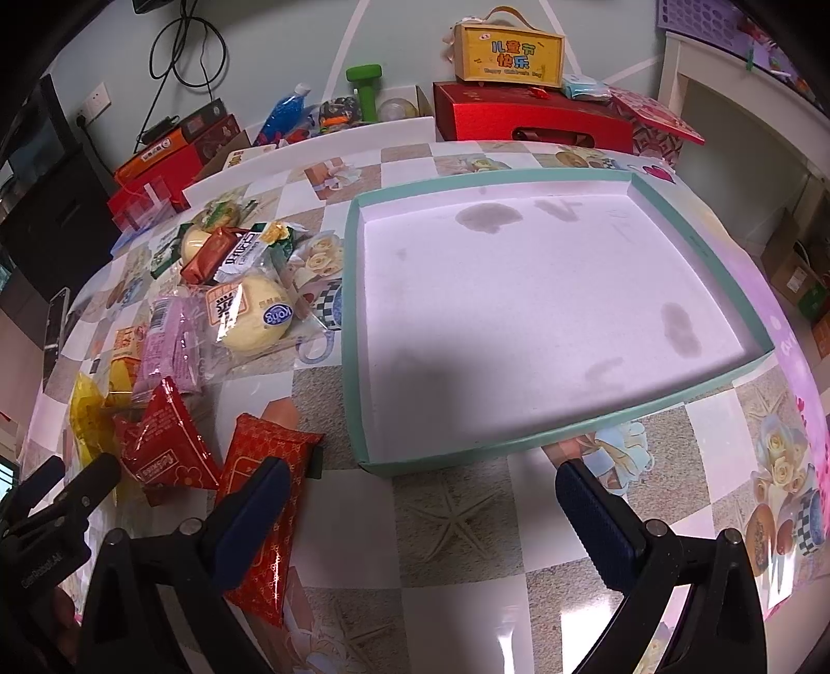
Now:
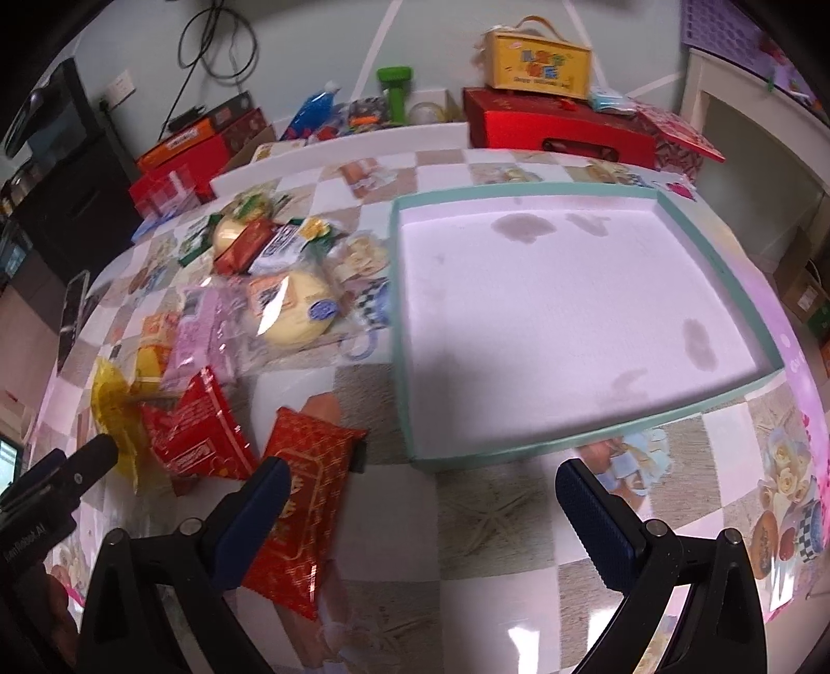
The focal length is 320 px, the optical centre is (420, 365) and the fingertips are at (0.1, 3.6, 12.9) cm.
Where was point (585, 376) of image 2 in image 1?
[555, 369]
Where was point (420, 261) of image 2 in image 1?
[380, 259]
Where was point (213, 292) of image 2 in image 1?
[179, 302]
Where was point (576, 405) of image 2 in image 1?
[544, 400]
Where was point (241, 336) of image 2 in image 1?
[202, 345]
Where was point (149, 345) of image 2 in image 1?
[120, 358]
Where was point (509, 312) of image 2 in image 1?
[471, 305]
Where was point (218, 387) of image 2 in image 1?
[179, 397]
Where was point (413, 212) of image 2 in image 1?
[374, 209]
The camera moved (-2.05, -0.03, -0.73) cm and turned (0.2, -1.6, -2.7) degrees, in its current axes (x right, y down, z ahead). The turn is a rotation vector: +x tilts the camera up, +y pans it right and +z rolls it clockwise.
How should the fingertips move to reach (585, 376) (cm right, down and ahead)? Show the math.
Match in image 1: (555, 369)
Lens distortion: too large to triangulate
Depth ≈ 17.7 cm
Right of the camera ≈ 10.1 cm
Down from the camera ≈ 0.7 cm
Offset = (right, down, depth) - fingertips = (10.1, 0.7, 17.7) - (0.1, 3.6, 12.9) = (10.0, -2.9, 4.8) cm
Between the fingers? no
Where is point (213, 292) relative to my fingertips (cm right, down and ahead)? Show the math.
Match in image 1: (179, 302)
Lens distortion: too large to triangulate
Depth ≈ 21.4 cm
Right of the camera ≈ -16.6 cm
Down from the camera ≈ -5.9 cm
Offset = (right, down, depth) - fingertips = (-16.6, -5.9, 21.4) - (0.1, 3.6, 12.9) = (-16.7, -9.5, 8.5) cm
Between the fingers? no
